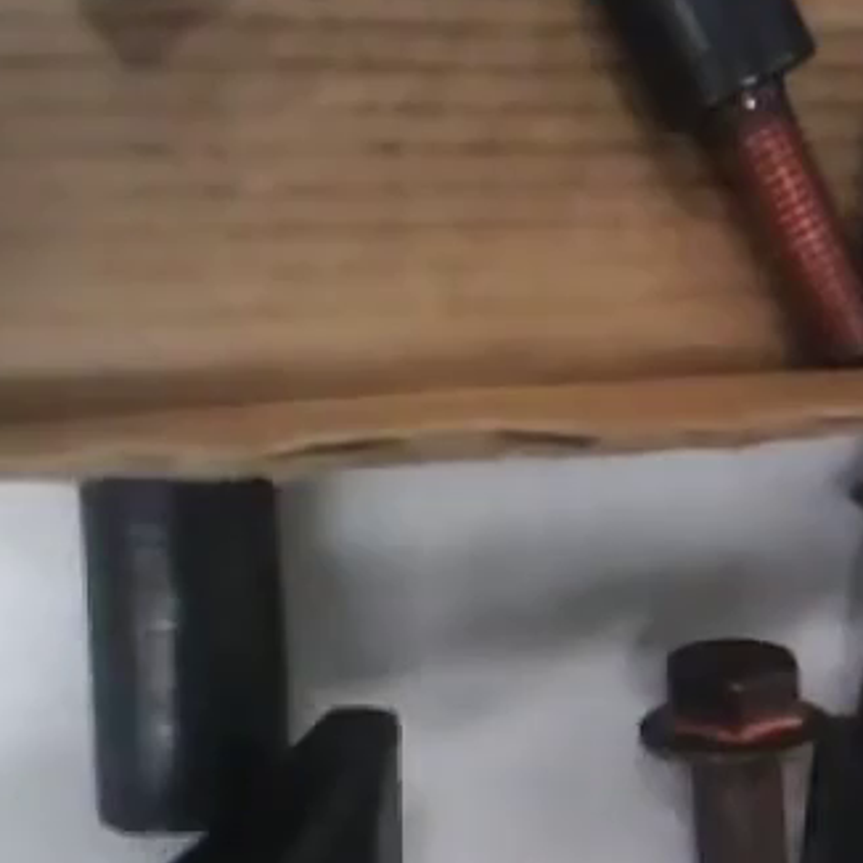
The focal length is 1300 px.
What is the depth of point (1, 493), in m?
0.13
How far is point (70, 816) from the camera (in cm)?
13.1
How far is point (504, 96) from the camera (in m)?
0.14
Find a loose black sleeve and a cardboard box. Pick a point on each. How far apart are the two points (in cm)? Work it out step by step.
Loose black sleeve: pixel (181, 647), depth ≈ 12.0 cm
Cardboard box: pixel (541, 408), depth ≈ 11.5 cm
Gap across the image ≈ 4.0 cm
Depth gap = 12.0 - 11.5 = 0.5 cm
Distance = sqrt(gap across the image^2 + depth gap^2) = sqrt(4.0^2 + 0.5^2) = 4.0 cm
